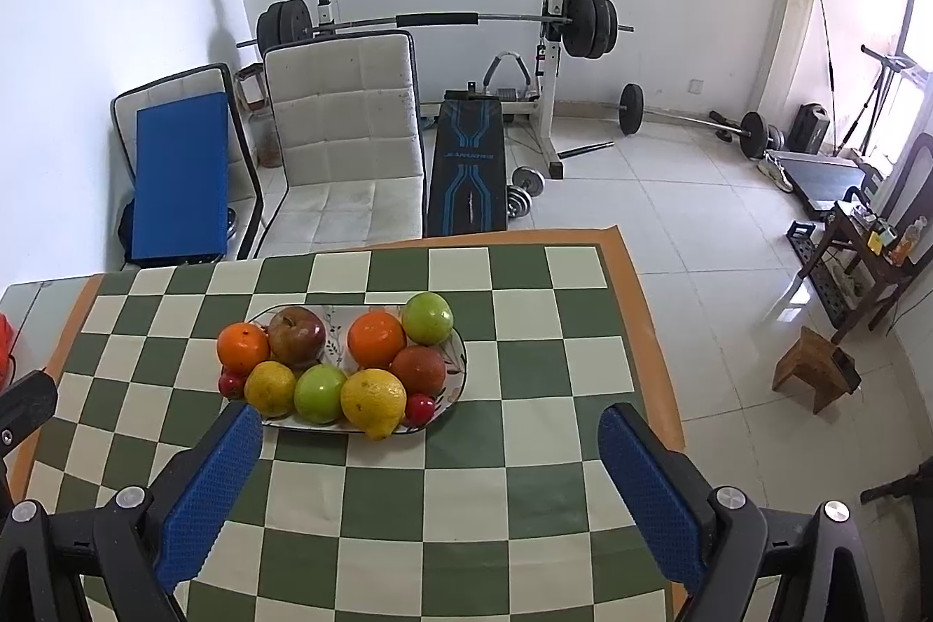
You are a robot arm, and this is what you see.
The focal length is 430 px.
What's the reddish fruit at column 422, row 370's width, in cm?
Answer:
5.4 centimeters
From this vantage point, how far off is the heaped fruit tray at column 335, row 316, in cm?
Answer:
49.7 centimeters
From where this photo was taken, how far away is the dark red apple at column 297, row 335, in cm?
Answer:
43.3 centimeters
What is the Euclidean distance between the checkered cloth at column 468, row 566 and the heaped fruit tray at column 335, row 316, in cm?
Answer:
31.0 centimeters
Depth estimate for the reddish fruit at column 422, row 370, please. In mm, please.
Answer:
406 millimeters
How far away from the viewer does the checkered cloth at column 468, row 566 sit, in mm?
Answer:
332 millimeters
